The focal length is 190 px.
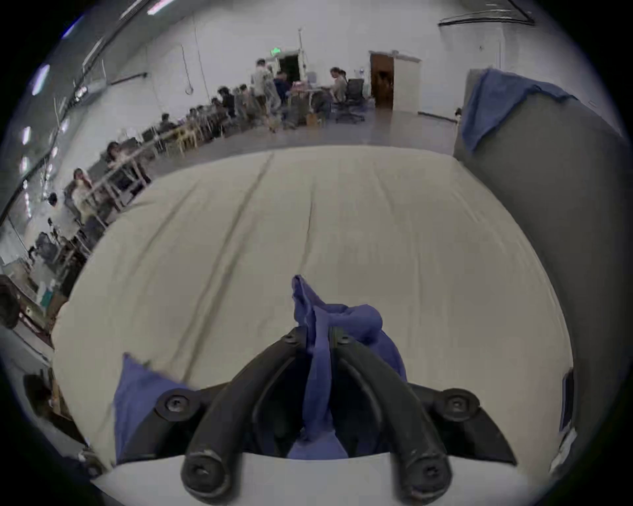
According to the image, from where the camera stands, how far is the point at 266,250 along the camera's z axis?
1.343 feet

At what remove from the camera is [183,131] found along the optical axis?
3310 millimetres

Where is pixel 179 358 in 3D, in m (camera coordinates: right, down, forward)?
(-0.262, 0.202, 0.257)

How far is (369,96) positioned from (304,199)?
5875mm

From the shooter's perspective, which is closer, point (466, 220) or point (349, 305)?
point (349, 305)

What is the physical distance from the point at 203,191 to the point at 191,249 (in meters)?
0.355

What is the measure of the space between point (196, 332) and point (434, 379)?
0.423 metres

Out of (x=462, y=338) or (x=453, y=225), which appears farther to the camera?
(x=453, y=225)

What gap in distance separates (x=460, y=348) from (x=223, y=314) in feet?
1.415

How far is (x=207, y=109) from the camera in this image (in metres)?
3.424

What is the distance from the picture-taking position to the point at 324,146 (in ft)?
2.768

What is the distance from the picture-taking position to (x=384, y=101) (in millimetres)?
4690

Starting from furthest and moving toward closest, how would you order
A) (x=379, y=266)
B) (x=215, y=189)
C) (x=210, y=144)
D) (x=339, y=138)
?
(x=210, y=144), (x=339, y=138), (x=215, y=189), (x=379, y=266)

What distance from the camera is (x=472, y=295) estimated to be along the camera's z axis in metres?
0.281

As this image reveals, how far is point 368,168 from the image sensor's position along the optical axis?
63.1cm

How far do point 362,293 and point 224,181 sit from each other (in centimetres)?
71.4

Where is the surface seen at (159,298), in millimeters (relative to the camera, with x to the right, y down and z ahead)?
(-387, 113, 346)

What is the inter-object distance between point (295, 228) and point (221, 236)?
8.05 inches

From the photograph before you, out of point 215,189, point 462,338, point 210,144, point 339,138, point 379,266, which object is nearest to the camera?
point 462,338

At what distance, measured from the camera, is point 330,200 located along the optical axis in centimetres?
50.7

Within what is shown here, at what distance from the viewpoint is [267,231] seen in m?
0.451

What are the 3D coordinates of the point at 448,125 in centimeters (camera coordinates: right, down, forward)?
(392.4, -381.8, 378.7)
